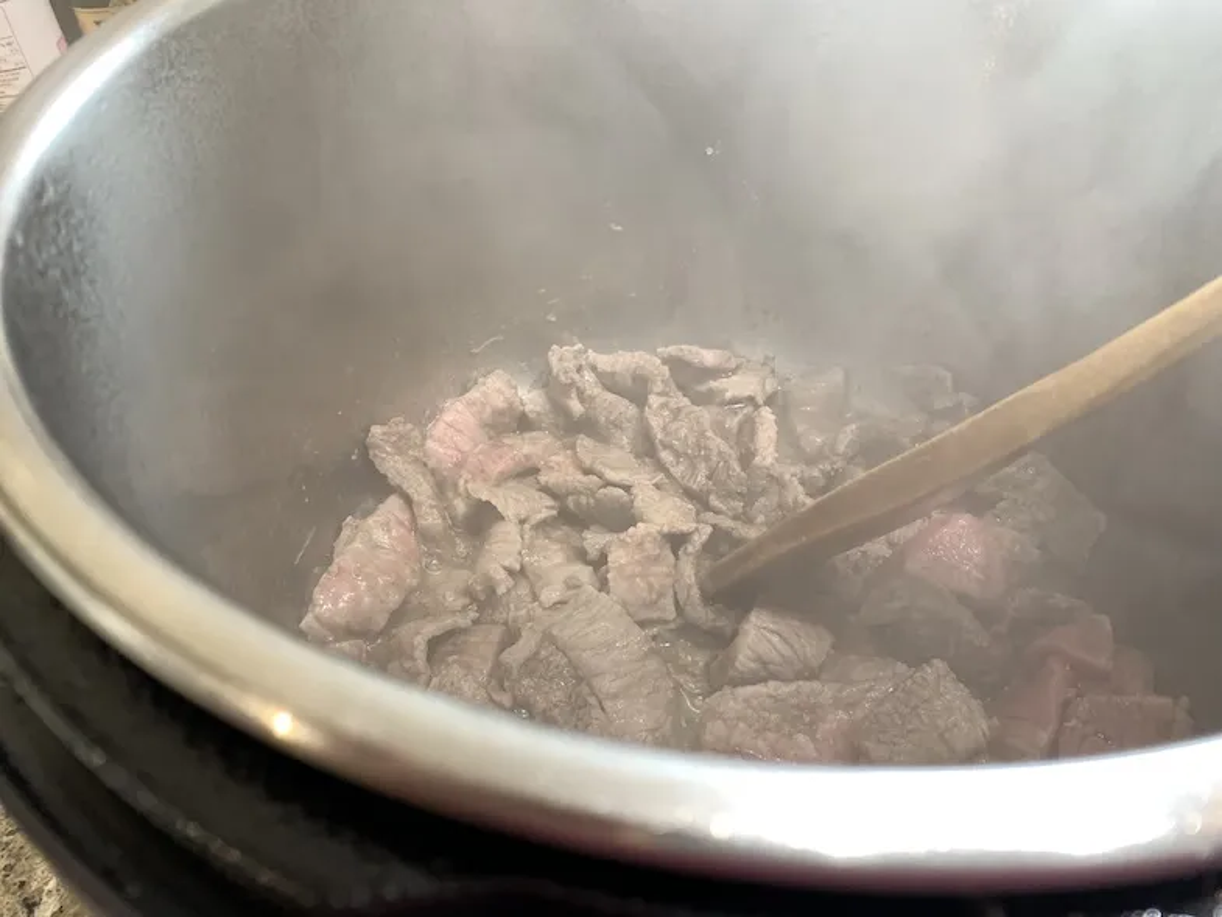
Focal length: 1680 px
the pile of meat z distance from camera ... 38.5cm
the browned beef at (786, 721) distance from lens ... 32.7cm
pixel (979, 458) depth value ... 31.4cm
